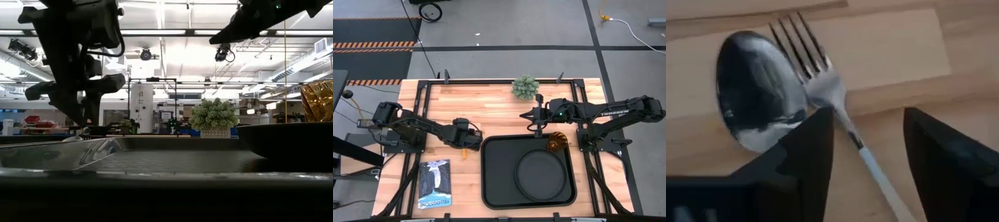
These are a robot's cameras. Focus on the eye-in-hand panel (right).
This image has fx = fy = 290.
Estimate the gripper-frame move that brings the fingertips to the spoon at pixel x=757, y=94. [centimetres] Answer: Left: 5.1 cm / up: 0.0 cm / forward: 2.5 cm.
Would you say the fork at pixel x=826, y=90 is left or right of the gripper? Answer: Left.
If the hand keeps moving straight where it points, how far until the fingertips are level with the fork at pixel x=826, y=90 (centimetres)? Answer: ~4.6 cm.
